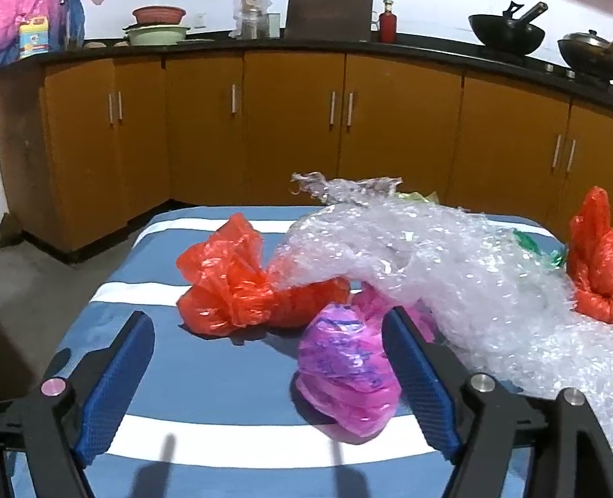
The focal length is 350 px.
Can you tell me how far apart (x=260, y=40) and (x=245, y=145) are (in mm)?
398

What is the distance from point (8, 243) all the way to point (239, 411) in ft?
5.378

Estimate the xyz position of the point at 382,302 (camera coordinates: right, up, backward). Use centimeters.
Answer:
(4.2, -3.0, -19.0)

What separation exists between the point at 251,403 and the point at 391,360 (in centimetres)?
11.7

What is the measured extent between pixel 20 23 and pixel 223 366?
1663mm

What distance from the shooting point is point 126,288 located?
269 millimetres

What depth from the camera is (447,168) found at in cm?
103.9

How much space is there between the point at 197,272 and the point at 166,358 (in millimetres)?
63

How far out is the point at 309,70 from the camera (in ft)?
3.427

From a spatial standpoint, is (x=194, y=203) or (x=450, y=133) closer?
(x=450, y=133)

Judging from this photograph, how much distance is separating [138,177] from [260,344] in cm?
126.1

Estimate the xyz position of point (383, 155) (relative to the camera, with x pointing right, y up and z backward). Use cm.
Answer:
(25.5, 29.9, -109.3)

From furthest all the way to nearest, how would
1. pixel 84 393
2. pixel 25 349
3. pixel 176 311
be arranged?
pixel 25 349 > pixel 176 311 > pixel 84 393

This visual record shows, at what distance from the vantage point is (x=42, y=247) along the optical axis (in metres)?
1.193

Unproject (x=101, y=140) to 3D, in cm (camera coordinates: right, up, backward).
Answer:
(-72.0, 37.5, -104.2)

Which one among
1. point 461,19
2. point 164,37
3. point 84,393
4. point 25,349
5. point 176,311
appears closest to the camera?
point 84,393

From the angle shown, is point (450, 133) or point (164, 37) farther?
point (164, 37)

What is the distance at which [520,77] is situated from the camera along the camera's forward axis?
0.824 metres

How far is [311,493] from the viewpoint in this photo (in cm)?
14.5

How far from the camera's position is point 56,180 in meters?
0.931

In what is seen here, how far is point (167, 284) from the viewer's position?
0.283 metres

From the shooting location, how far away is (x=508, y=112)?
88.8cm

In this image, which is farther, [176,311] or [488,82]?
[488,82]
